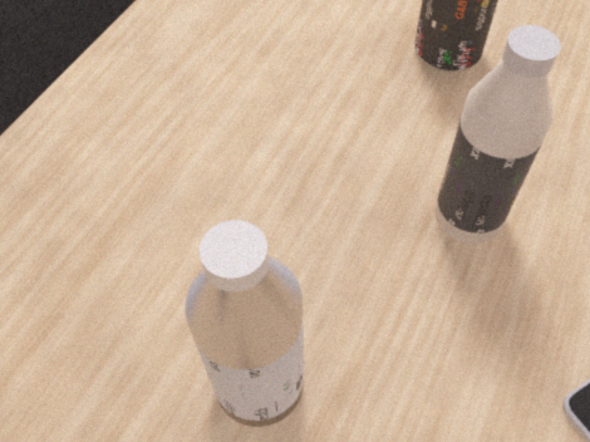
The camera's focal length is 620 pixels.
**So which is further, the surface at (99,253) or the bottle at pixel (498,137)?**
surface at (99,253)

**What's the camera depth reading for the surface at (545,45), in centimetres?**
35.0

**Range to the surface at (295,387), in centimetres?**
38.0

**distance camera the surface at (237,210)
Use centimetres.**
50.2

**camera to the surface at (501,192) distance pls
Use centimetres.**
42.4

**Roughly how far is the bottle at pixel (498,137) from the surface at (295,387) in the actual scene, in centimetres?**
19.9

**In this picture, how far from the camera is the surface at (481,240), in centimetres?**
47.6

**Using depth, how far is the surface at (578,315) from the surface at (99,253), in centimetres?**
36.0

